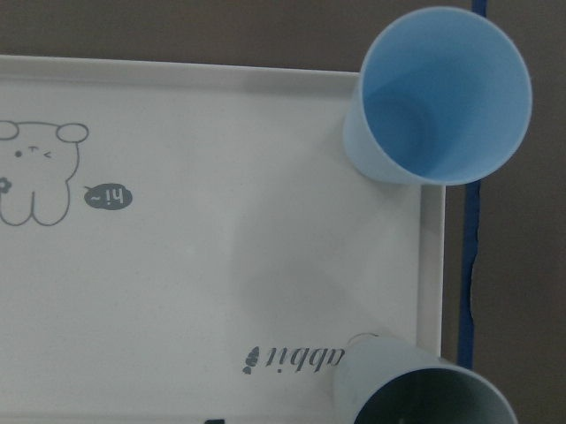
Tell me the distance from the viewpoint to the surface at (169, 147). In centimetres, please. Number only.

25.3

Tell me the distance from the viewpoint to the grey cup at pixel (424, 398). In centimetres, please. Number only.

24.1

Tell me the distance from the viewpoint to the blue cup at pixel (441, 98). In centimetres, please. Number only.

22.8

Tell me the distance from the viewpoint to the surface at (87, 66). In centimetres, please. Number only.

24.9

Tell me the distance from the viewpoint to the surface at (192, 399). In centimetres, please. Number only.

24.9

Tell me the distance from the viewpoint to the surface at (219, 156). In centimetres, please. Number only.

25.4

